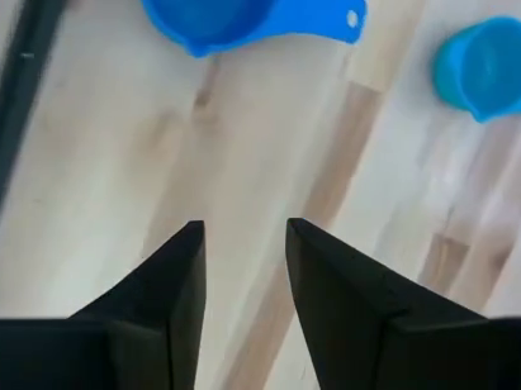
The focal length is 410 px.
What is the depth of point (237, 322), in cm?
31.0
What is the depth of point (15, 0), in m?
0.225
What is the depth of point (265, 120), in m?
0.285
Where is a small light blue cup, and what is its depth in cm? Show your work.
Pixel: (501, 75)
Opposite edges: (504, 17), (512, 113)
Size in the image = sqrt((512 - 504)^2 + (113 - 17)^2) = 96 px
Actual size: about 6.6 cm
Depth = focal length * actual size / size in the image = 410 * 6.6 / 96 = 28.2 cm
